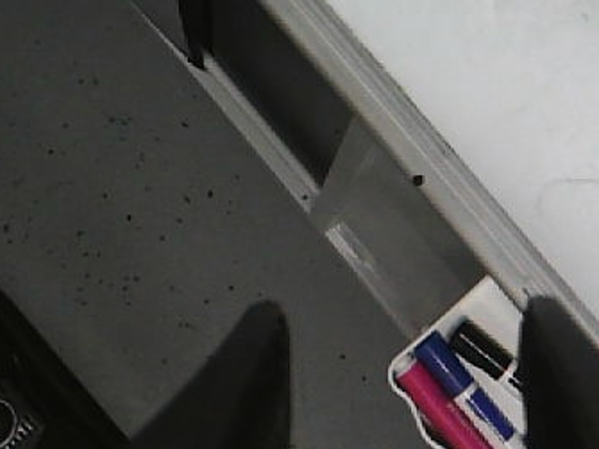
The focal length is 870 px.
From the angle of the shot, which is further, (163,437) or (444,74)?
(444,74)

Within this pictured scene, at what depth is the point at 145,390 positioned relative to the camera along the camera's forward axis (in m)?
1.07

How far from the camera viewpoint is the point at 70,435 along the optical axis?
3.078ft

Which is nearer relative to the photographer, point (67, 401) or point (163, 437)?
point (163, 437)

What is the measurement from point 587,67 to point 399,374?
0.22 m

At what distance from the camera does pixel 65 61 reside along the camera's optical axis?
114.6 centimetres

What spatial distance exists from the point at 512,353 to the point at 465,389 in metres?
0.03

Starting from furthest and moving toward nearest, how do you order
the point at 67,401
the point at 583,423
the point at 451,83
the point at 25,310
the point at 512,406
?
the point at 25,310 > the point at 67,401 > the point at 512,406 > the point at 451,83 > the point at 583,423

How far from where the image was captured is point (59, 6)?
3.784ft

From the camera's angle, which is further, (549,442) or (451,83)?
(451,83)

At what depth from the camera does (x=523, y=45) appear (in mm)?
278

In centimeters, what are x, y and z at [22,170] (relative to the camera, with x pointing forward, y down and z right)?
(112.2, -6.8, -33.4)

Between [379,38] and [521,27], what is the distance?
0.05m

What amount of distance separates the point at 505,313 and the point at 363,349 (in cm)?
67.7

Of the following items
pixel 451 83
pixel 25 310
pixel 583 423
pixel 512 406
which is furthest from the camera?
pixel 25 310

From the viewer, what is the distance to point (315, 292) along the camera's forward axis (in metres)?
1.12

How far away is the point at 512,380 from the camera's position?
0.45 metres

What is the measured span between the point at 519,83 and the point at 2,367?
0.79 meters

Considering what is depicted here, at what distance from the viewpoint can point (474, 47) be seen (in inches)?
11.32

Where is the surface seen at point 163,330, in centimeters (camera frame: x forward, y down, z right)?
(108.7, 12.2, -15.8)

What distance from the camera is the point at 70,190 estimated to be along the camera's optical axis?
44.09 inches

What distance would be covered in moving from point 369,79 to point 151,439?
240 mm

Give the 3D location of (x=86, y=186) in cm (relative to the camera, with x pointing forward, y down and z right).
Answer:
(112.2, -4.9, -25.9)
